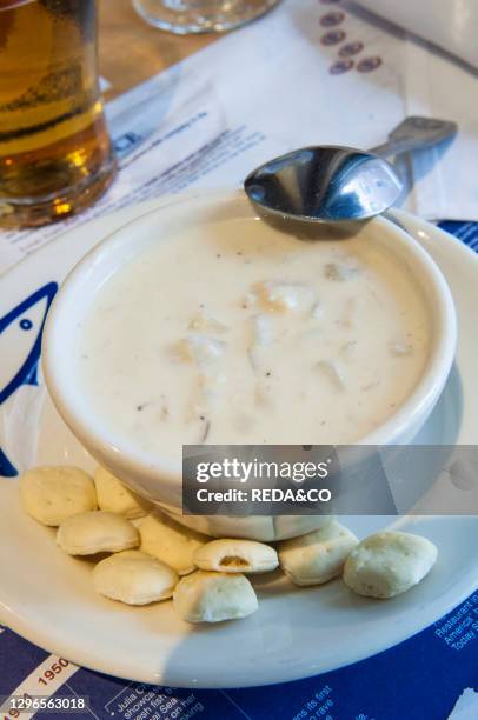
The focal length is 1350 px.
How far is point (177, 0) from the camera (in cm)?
66.6
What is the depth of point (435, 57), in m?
0.606
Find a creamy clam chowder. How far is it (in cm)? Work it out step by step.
Pixel: (252, 341)
Edge pixels: (78, 355), (429, 322)
Apparent size = sqrt((429 - 78)^2 + (355 - 322)^2) = 353 px
Actual size ≈ 10.6 cm
Depth = focal length * actual size / apparent size = 1350 * 10.6 / 353 = 40.5 cm
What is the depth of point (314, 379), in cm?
39.3
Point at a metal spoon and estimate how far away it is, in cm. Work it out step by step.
Pixel: (340, 175)
Edge pixels: (253, 201), (453, 135)
Apparent size = sqrt((453 - 253)^2 + (201 - 135)^2) = 211 px
Actual size ≈ 7.0 cm
Depth = focal length * actual size / apparent size = 1350 * 7.0 / 211 = 44.8 cm
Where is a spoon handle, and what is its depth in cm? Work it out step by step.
Pixel: (416, 135)
Edge pixels: (369, 151), (456, 124)
Apparent size = sqrt((456 - 369)^2 + (151 - 124)^2) = 91 px
Actual size ≈ 3.8 cm
Depth = focal length * actual size / apparent size = 1350 * 3.8 / 91 = 56.4 cm
